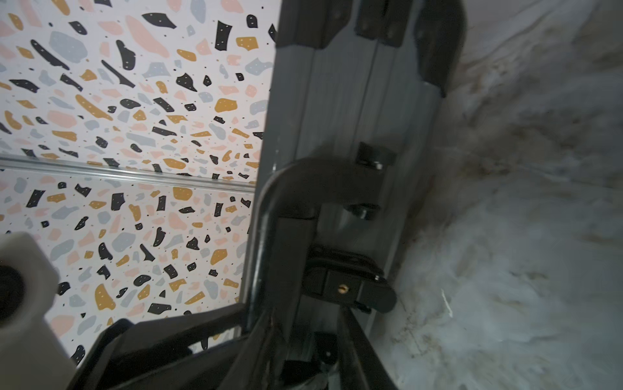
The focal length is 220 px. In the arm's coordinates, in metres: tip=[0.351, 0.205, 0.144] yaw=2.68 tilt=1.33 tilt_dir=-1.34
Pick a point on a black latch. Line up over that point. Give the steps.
Black latch: pixel (384, 15)
Spot straight below the gripper: (499, 310)
Offset right in the image: about 0.052 m, after correcting for the viewing angle (in raw pixels, the point is left of the landing spot)
Offset up in the image: about 0.120 m
Image right, in the arm's axes = (cos(yaw), sin(yaw)) = (cos(2.68), sin(2.68)) = (-0.895, 0.445)
Image up, in the arm's axes = (-sin(yaw), cos(yaw)) = (-0.445, -0.895)
Move = offset right * image right + offset up * image up = 0.052 * (-0.895, 0.445) + 0.120 * (-0.445, -0.895) = (-0.100, -0.084) m
New position = tip + move = (0.351, 0.205) + (-0.100, -0.084) = (0.251, 0.121) m
Length of the move = sqrt((-0.100)^2 + (-0.084)^2) = 0.131 m
Lined up before the move (within 0.02 m)? 0.131 >= 0.02, so no
